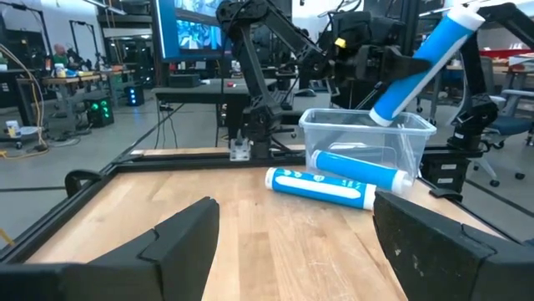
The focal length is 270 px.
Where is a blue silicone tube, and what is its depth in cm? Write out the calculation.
Position in the image: (347, 192)
Opposite edges: (317, 199), (322, 176)
Size in pixels = √((322 - 317)² + (199 - 176)²) = 24 px
True size ≈ 4.5 cm
Distance from the camera = focal length · true size / size in pixels = 270 · 4.5 / 24 = 50.6 cm
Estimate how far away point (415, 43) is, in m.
0.66
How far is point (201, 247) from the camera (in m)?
0.08
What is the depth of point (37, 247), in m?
0.40
